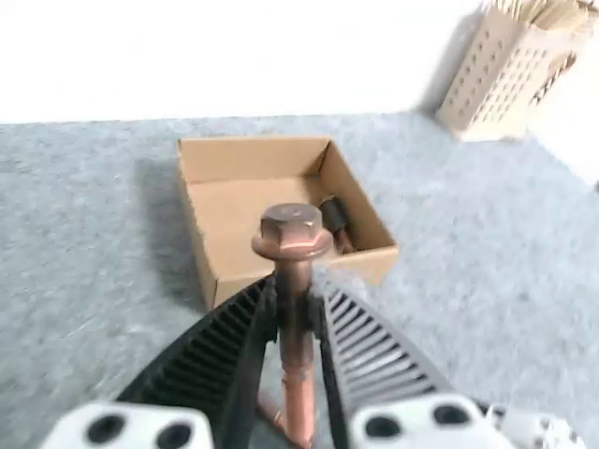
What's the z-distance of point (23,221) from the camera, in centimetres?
33.4 centimetres
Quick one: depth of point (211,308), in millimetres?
306 millimetres
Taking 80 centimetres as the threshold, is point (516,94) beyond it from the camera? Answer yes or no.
no
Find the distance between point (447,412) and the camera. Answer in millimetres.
74 millimetres
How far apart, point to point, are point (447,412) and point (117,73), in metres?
0.432 metres
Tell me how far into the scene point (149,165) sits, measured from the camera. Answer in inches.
16.2 inches
